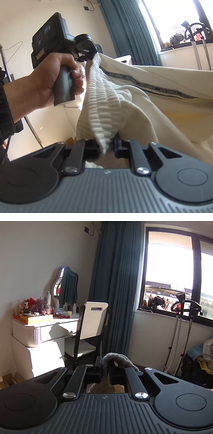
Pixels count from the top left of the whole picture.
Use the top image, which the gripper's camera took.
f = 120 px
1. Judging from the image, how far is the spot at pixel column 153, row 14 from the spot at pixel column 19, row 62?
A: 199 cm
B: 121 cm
A
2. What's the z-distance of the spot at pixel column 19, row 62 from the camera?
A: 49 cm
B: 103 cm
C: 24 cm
B
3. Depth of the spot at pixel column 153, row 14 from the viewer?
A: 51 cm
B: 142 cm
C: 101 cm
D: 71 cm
B
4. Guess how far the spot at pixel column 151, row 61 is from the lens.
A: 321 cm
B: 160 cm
B
